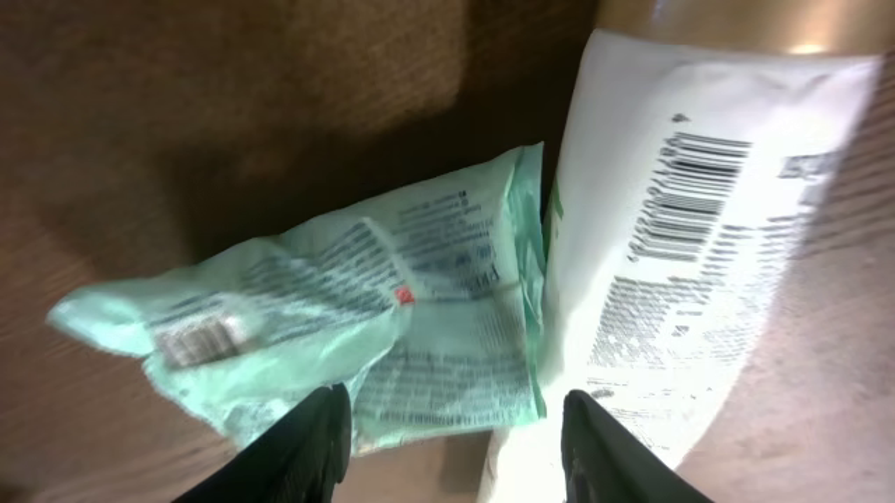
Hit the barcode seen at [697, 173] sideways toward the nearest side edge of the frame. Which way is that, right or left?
Right
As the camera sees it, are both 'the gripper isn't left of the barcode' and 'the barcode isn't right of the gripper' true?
No
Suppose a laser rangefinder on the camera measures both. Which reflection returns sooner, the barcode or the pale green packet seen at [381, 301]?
The barcode
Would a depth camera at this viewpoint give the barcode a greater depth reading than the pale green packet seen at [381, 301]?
No
